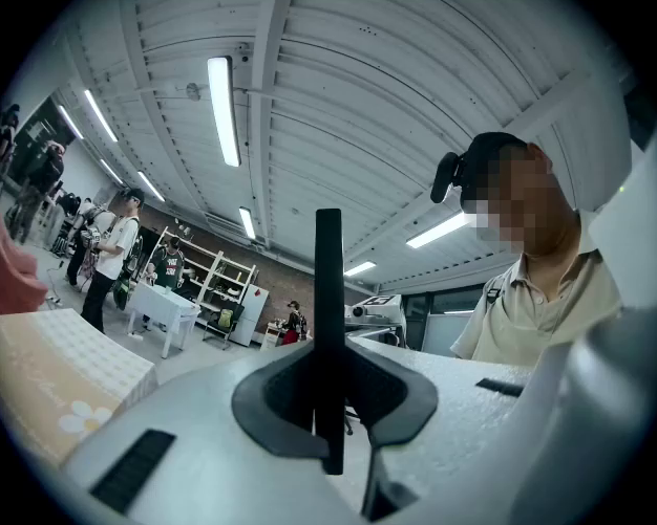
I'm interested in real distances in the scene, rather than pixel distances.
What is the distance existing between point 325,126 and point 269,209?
200.9cm

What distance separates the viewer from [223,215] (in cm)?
384.0

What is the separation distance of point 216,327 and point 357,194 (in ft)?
11.85

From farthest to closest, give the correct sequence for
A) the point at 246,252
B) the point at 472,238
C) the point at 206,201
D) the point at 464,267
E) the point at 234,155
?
the point at 246,252 > the point at 206,201 > the point at 464,267 > the point at 472,238 > the point at 234,155

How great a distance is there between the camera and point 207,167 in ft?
7.24

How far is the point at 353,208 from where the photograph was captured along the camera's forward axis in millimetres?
2332

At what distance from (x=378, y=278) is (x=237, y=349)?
4.26m

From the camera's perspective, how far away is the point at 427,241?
73.69 inches

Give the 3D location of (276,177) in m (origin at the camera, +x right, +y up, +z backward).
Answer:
(-0.771, 1.272, -2.158)

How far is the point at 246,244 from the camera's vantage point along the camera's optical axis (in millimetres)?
4557

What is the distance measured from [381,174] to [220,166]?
2.53 metres

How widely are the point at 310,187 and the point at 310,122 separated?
0.94 meters

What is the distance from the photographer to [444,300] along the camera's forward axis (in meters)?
3.31

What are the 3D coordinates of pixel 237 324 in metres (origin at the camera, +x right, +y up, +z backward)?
(-2.273, -1.551, -3.529)

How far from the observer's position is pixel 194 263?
3.50 metres

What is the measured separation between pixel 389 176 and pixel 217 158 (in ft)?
8.50

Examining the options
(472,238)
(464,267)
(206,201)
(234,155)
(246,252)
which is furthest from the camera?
(246,252)

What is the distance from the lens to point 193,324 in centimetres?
207.1

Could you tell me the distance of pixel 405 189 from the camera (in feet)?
5.65

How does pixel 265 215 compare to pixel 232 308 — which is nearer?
pixel 265 215

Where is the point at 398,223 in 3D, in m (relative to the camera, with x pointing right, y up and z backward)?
(0.945, 0.529, -2.037)

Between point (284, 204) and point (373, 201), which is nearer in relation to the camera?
point (373, 201)
